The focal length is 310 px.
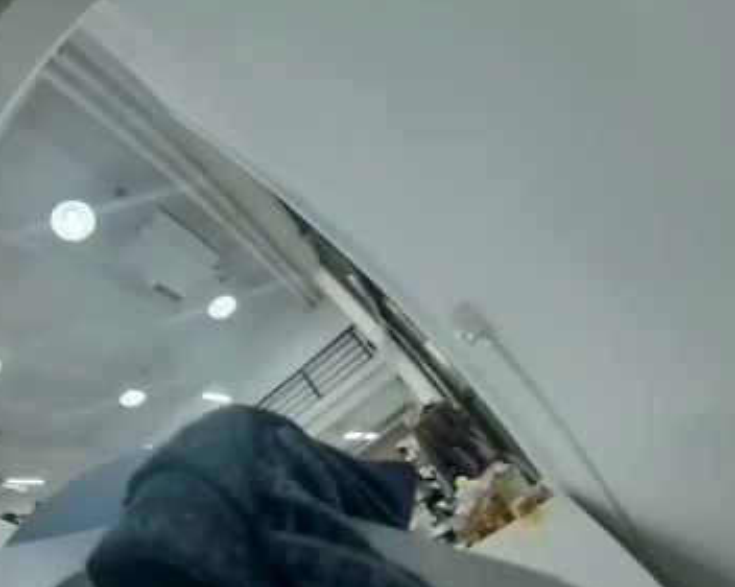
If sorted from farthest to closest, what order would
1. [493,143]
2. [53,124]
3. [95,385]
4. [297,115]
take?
[95,385]
[53,124]
[297,115]
[493,143]

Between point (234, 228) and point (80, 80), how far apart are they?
2.671m

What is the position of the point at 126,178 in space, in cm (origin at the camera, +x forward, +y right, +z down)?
(321.1, -296.7, -165.7)

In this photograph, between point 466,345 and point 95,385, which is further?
point 95,385

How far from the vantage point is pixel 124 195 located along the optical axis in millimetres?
3288

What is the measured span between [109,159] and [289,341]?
14.953ft

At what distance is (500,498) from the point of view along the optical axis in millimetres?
899

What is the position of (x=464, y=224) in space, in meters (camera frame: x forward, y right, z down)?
(0.499, 0.148, -0.104)

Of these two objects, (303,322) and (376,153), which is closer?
(376,153)

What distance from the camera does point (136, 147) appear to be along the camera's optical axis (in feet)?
8.771

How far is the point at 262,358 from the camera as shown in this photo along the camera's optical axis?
6209 millimetres

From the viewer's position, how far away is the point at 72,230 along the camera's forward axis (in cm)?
283.9

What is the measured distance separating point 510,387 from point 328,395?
5.155 metres

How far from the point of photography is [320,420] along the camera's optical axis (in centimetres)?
542.9

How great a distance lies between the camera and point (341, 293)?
5.552m

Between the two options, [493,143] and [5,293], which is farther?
[5,293]

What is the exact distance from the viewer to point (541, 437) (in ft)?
2.561

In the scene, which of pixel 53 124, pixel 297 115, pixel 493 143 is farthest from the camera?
pixel 53 124

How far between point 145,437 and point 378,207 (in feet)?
23.865

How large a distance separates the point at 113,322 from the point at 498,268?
5.352 metres

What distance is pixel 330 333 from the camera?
6.095 meters

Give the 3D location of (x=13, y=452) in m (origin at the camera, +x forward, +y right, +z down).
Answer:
(2.845, -6.390, 2.850)

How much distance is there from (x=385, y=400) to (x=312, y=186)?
16.859ft
